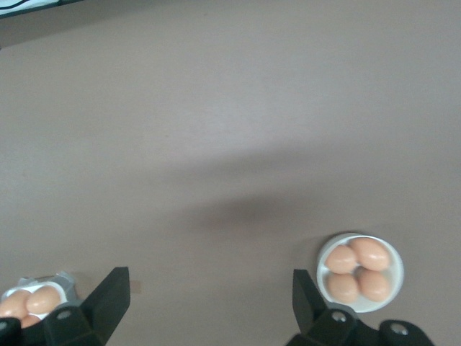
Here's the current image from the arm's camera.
Q1. check: width of the brown egg at pixel (373, 257) < 2.7 cm?
A) No
B) Yes
A1. A

Q2. I'd like to know the distance between the white bowl at pixel (394, 274) and the brown egg at pixel (373, 257).
A) 9.4 cm
B) 4.5 cm
A2. B

Q3. What's the range from the camera to the brown egg at pixel (373, 257)?
A) 67.0 cm
B) 40.1 cm
A3. B

